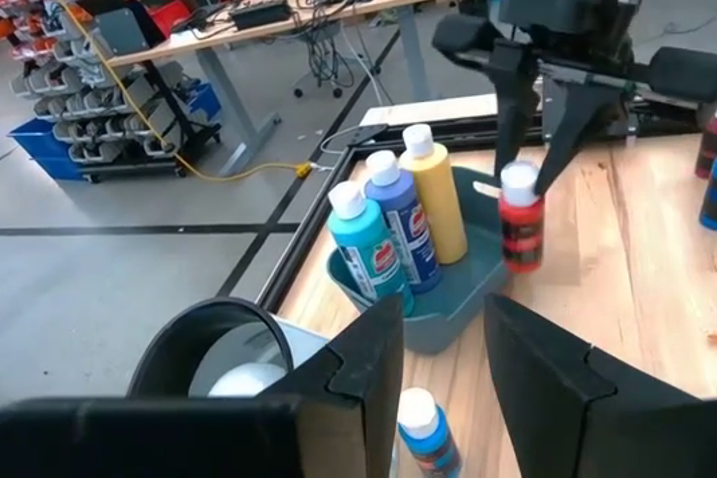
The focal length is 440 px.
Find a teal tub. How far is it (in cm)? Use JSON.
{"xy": [442, 297], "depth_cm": 47.3}
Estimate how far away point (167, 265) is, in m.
2.139
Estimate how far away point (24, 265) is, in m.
2.456
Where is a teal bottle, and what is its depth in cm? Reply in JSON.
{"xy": [363, 243], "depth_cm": 38.5}
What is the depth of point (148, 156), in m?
2.803
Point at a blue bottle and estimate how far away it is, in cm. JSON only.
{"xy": [402, 224], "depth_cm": 41.7}
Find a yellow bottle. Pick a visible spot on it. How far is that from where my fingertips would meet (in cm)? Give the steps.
Where the fingertips would meet: pixel (446, 316), depth ≈ 11.0 cm
Yellow bottle: pixel (434, 196), depth ≈ 44.1 cm
Ahead = object depth - fingertip depth = 44.1 - 11.0 = 33.1 cm
Right of the fingertips ≈ 1.8 cm
Down from the fingertips ≈ -6.3 cm
Straight-line distance = sqrt(ahead^2 + right^2 + down^2) = sqrt(33.1^2 + 1.8^2 + (-6.3)^2) = 33.7 cm
